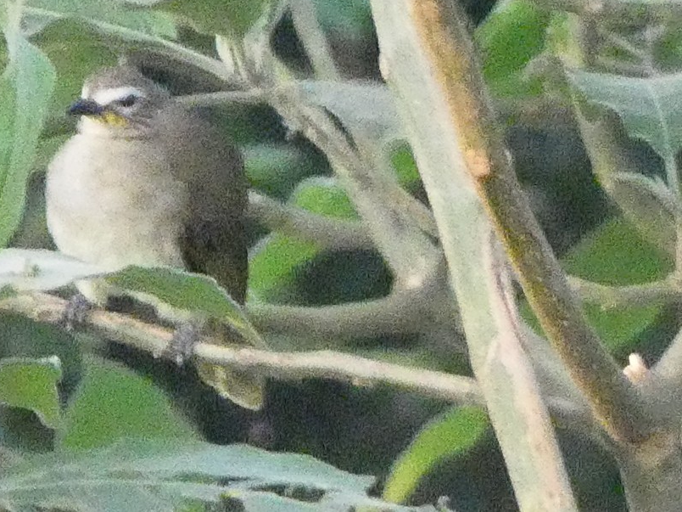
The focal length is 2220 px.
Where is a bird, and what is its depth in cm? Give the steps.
Pixel: (149, 196)
Edge pixels: (88, 77), (259, 407)
Apparent size = √((259 - 88)² + (407 - 77)²) = 372 px
True size ≈ 14.8 cm
Distance from the camera = focal length · true size / apparent size = 2220 · 14.8 / 372 = 88.3 cm
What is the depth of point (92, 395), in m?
0.756
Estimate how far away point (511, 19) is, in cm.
80.8
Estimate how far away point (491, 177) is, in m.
0.495
